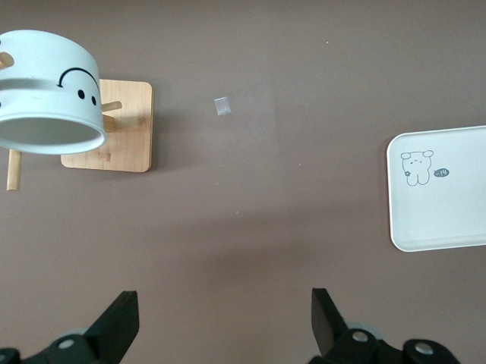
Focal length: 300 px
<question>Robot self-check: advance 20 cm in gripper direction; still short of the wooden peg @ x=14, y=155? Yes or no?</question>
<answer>no</answer>
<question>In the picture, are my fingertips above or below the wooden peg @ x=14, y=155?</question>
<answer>below</answer>
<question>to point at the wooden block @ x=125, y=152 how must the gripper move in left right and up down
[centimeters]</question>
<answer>left: 20.5 cm, up: 9.0 cm</answer>
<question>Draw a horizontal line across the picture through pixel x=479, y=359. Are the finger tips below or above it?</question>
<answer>above</answer>
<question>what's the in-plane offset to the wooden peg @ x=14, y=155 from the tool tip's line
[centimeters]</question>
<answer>left: 22.9 cm, up: 8.0 cm</answer>
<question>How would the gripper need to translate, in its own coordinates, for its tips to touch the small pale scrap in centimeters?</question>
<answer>left: 3.2 cm, up: 17.8 cm, forward: 38.0 cm</answer>
